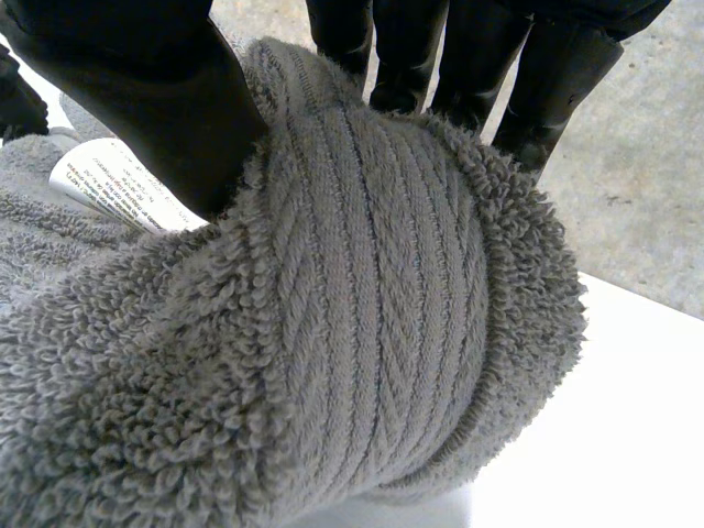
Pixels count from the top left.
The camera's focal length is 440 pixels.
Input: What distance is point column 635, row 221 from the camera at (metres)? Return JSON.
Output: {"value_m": 0.567}
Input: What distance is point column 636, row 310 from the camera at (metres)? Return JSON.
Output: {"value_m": 0.529}
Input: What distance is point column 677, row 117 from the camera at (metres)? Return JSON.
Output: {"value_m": 0.520}
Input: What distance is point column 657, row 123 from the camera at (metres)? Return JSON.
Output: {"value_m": 0.530}
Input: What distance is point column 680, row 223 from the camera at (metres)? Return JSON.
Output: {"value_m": 0.548}
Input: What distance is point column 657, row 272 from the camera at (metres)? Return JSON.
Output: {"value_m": 0.572}
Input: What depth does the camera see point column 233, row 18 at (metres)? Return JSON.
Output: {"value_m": 0.727}
